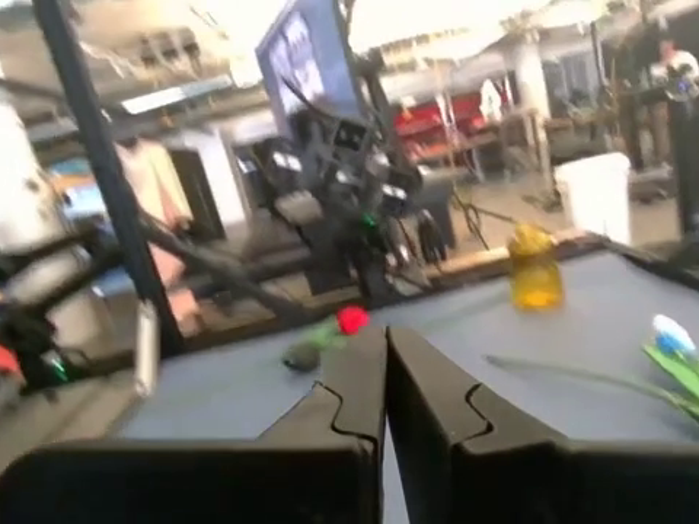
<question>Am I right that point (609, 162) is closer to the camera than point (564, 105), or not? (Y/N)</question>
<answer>Y</answer>
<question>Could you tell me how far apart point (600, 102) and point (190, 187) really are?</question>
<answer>4.03 m</answer>
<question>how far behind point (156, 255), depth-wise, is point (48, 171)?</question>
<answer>3.42 m</answer>
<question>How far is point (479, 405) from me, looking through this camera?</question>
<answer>0.07 m</answer>
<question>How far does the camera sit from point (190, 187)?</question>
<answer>4.39 m</answer>
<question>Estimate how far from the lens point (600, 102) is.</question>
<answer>4.58 m</answer>
